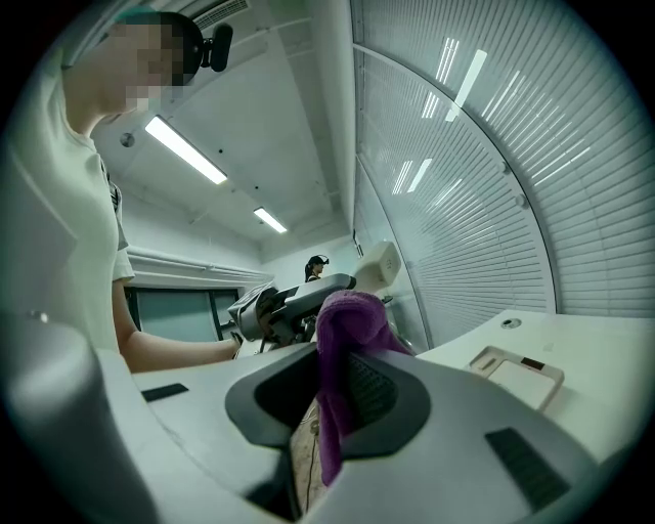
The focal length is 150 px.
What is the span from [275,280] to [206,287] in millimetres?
2161

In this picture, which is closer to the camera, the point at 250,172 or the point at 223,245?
the point at 250,172

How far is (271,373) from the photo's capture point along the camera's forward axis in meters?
0.061

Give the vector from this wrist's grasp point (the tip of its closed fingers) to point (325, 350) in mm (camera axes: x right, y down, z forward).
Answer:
(5, -1, -16)

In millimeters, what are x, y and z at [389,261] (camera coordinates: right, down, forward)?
(80, -7, 201)

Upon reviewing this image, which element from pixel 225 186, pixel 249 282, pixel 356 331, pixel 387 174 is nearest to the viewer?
pixel 356 331

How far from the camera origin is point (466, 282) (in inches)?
23.73

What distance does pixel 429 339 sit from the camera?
117.4cm

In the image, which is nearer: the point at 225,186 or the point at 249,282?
the point at 225,186

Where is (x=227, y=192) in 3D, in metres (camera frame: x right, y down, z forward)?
(-1.968, -1.428, 2.499)

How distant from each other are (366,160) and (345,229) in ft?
10.967

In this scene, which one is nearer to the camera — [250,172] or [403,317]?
[403,317]

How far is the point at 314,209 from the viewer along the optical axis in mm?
4331

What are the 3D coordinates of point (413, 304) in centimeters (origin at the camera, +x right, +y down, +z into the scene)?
(80.5, 36.0, 135.5)

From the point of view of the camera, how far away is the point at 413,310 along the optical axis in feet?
4.574

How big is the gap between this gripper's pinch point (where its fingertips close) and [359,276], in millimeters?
107

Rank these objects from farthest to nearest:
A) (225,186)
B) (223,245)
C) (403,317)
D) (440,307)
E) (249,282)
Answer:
(249,282)
(223,245)
(225,186)
(403,317)
(440,307)

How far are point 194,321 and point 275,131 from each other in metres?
3.651

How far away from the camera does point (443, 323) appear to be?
897mm

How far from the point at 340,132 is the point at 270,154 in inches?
50.70

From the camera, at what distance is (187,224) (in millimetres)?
2371

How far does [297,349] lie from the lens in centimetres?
8.8

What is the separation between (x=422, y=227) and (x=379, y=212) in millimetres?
751

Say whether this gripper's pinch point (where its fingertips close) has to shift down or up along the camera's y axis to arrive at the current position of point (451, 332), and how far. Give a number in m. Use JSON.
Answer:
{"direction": "down", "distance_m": 0.368}

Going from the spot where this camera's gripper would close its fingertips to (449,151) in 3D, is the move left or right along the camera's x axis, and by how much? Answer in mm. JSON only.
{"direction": "right", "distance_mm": 480}

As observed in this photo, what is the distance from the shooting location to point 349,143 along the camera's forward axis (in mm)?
1521

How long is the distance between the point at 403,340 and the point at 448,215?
6.520 feet
